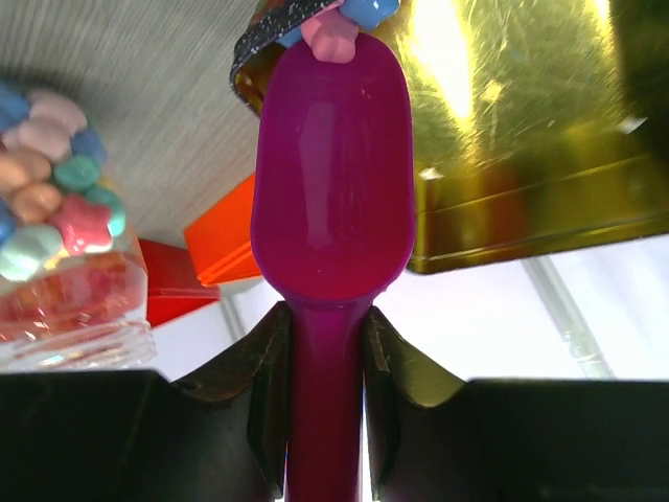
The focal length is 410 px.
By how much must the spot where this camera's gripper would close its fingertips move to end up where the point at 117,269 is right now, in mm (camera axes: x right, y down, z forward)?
(-95, -10, 33)

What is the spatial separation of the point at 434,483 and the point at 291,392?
0.242 ft

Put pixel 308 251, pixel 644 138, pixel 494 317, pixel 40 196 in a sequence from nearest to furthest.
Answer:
pixel 308 251
pixel 40 196
pixel 644 138
pixel 494 317

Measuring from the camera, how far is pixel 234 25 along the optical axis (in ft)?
0.635

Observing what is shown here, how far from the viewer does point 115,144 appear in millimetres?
243

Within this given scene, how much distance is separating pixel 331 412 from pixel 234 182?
0.923ft

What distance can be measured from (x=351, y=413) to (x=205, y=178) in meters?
0.263

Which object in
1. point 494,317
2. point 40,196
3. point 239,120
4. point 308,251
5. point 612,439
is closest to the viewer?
point 612,439

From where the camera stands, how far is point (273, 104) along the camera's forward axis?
0.120 metres

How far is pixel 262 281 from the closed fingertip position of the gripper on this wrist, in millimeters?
768

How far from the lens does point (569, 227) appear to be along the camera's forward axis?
0.219 metres

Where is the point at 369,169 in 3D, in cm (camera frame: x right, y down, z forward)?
(1.0, -2.4, 12.0)

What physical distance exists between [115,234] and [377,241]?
136mm

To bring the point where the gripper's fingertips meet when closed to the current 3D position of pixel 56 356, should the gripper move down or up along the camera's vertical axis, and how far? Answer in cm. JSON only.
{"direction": "down", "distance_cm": 2.2}

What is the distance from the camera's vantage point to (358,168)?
11.9 centimetres

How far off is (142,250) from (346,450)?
1.103 feet

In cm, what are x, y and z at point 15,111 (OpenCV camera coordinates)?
(-13.0, -5.6, 16.4)

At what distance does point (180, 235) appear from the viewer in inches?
17.11

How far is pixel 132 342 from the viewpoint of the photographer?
0.174m

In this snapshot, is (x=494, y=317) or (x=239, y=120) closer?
(x=239, y=120)

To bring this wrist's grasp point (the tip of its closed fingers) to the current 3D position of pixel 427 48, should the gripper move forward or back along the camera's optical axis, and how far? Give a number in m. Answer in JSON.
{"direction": "forward", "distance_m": 0.034}

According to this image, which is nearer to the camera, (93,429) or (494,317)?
(93,429)

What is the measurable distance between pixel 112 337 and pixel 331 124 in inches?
4.91

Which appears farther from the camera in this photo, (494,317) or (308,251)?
(494,317)

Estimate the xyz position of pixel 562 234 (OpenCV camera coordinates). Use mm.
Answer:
(123, -9, 220)

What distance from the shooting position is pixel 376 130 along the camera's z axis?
0.121 m

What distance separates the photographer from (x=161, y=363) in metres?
0.792
